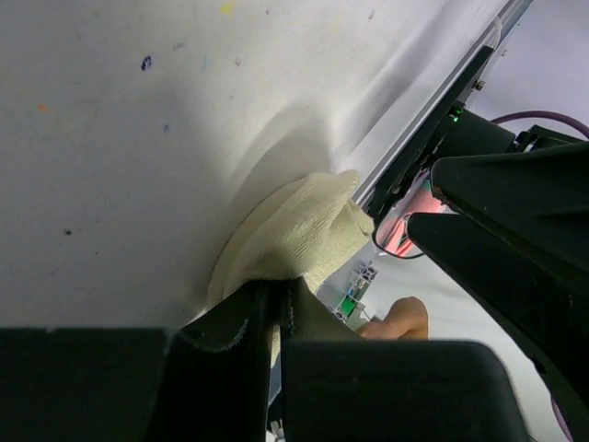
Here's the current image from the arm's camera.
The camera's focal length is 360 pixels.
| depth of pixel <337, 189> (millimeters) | 131 |
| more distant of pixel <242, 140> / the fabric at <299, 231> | fabric at <299, 231> |
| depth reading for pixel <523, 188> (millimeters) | 123 |
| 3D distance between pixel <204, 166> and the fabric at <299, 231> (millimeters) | 46 |
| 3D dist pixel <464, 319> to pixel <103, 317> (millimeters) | 1261 |
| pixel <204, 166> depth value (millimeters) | 83 |
